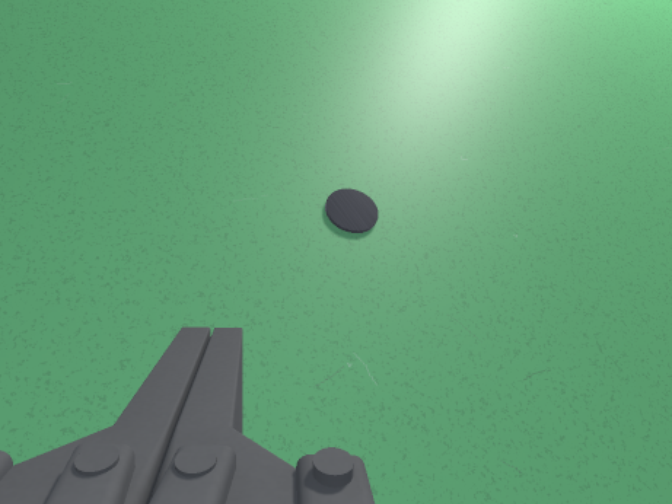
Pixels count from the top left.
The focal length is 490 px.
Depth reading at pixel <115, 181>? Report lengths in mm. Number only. 208
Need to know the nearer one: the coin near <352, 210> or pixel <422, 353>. pixel <422, 353>
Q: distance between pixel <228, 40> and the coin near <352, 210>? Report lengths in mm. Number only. 140
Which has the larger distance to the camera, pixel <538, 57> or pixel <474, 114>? pixel <538, 57>
